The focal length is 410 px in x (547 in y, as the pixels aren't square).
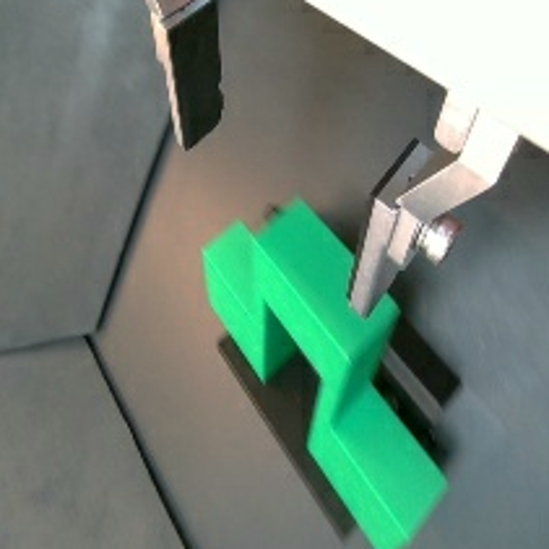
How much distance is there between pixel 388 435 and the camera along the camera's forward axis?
204mm

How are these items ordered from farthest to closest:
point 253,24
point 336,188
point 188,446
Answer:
point 188,446 > point 253,24 > point 336,188

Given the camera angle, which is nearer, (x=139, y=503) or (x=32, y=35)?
(x=32, y=35)

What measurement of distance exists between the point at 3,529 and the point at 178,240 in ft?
0.820

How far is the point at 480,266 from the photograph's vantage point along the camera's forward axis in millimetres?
219

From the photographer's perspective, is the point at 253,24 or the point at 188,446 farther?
the point at 188,446

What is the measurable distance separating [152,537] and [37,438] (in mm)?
140

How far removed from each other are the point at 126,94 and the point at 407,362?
273mm

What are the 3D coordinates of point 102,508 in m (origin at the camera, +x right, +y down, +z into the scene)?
(-0.154, 0.158, 0.351)

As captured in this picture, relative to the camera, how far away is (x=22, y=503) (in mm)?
353

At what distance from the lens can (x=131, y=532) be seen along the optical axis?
34.3 centimetres

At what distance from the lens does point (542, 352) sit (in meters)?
0.204

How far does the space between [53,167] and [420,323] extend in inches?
12.44

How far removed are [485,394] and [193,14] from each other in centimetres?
19.7

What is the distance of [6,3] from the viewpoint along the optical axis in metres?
0.306

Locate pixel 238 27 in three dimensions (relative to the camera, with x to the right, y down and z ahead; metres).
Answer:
(-0.028, -0.141, 0.308)

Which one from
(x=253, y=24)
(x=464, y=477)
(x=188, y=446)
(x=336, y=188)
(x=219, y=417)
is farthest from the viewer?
(x=188, y=446)

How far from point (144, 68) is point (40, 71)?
8.7 centimetres

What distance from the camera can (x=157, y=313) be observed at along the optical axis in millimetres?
364

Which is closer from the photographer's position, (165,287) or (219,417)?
(219,417)

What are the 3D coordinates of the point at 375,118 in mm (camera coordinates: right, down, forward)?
(61, -71, 250)

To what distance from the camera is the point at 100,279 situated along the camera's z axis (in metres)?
0.388

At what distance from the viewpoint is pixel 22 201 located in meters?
0.359
